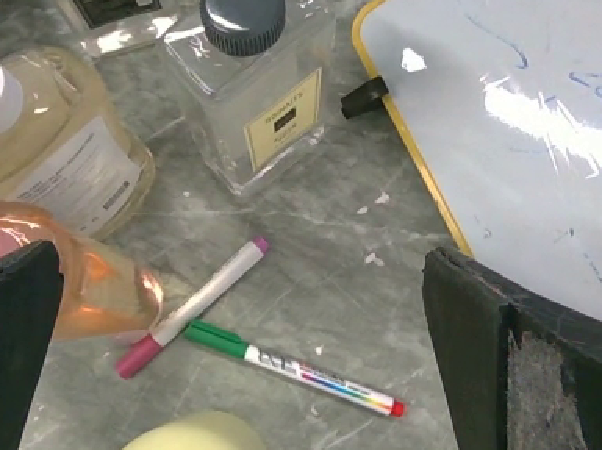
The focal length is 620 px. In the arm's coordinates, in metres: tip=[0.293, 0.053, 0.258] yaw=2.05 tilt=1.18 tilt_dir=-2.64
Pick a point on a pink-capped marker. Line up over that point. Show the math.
Pink-capped marker: pixel (150, 346)
Where the gripper would land: (281, 322)
Gap right in the picture ≈ -0.081 m
Gap up in the picture ≈ -0.014 m
Picture right, in the arm's axes = (cos(yaw), sin(yaw)) = (cos(2.05), sin(2.05)) = (-0.461, 0.887)
Picture up, in the arm's axes = (-sin(yaw), cos(yaw)) = (-0.887, -0.461)
Move = gap right × picture right + gap up × picture up = -0.081 × (-0.461, 0.887) + (-0.014) × (-0.887, -0.461) = (0.050, -0.065) m
Goal = tip + move = (0.293, 0.053) + (0.050, -0.065) = (0.343, -0.012) m
Distance to move = √(0.050² + (-0.065)²) = 0.082 m
Lined up to begin with (within 0.02 m)? 0.082 ≥ 0.02, so no
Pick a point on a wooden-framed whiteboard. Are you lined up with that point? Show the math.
Wooden-framed whiteboard: pixel (563, 57)
Where the gripper would land: (281, 322)
Gap right in the picture ≈ 0.162 m
Gap up in the picture ≈ 0.140 m
Picture right, in the arm's axes = (cos(yaw), sin(yaw)) = (cos(2.05), sin(2.05)) = (-0.461, 0.887)
Picture up, in the arm's axes = (-sin(yaw), cos(yaw)) = (-0.887, -0.461)
Move = gap right × picture right + gap up × picture up = 0.162 × (-0.461, 0.887) + 0.140 × (-0.887, -0.461) = (-0.199, 0.079) m
Goal = tip + move = (0.293, 0.053) + (-0.199, 0.079) = (0.094, 0.132) m
Distance to move = √((-0.199)² + 0.079²) = 0.214 m
Lined up (within 0.02 m)? 0.214 ≥ 0.02, so no
